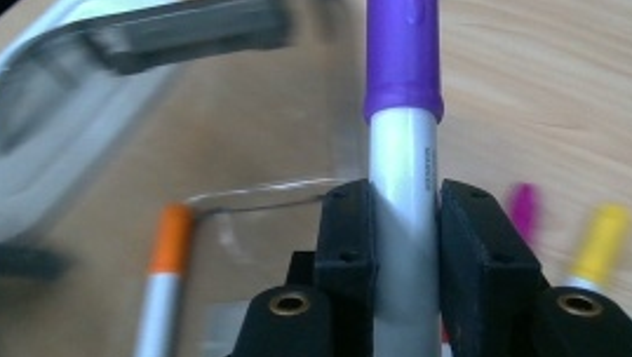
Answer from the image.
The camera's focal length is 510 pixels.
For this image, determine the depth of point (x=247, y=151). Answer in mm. About 346 millimeters from the camera.
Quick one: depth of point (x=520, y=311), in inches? 2.9 inches or so.
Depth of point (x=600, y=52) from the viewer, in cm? 31.3 centimeters.
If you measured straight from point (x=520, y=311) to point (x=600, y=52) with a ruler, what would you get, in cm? Roughly 29.9 centimeters in a straight line.
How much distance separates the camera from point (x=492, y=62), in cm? About 33.2 centimeters.
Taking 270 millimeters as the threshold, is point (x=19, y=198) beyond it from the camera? Yes
